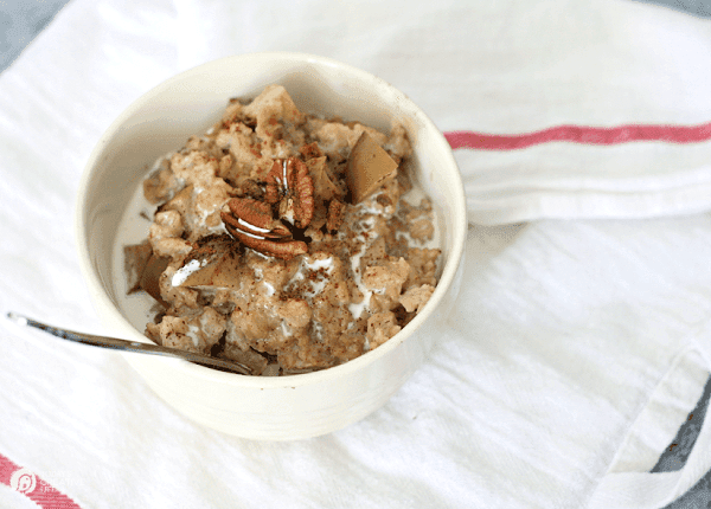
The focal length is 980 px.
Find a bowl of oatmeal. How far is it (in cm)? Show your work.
Position in the image: (275, 238)
Opposite edges: (126, 110), (417, 366)
Size in the image = sqrt((417 - 126)^2 + (366 - 110)^2) = 388 px
Actual size ≈ 13.0 cm
Distance = focal length * actual size / size in the image = 980 * 13.0 / 388 = 32.8 cm
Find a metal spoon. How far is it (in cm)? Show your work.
Position in the image: (130, 346)
Opposite edges: (7, 315), (249, 369)
Size in the image = sqrt((249 - 7)^2 + (369 - 315)^2) = 248 px
Actual size ≈ 7.2 cm
Distance = focal length * actual size / size in the image = 980 * 7.2 / 248 = 28.5 cm
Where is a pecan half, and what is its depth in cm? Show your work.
Position in the image: (260, 229)
Opposite edges: (228, 207), (303, 253)
Size in the image = sqrt((303 - 228)^2 + (253 - 207)^2) = 88 px
Actual size ≈ 2.9 cm
Distance = focal length * actual size / size in the image = 980 * 2.9 / 88 = 32.3 cm
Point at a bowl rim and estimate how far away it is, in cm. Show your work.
Position in the image: (295, 378)
Opposite edges: (75, 211), (462, 250)
Size in the image = sqrt((462 - 75)^2 + (250 - 211)^2) = 389 px
Actual size ≈ 12.1 cm
Distance = focal length * actual size / size in the image = 980 * 12.1 / 389 = 30.5 cm
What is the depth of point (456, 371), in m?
0.381
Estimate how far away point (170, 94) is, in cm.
34.8
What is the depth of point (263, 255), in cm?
32.1
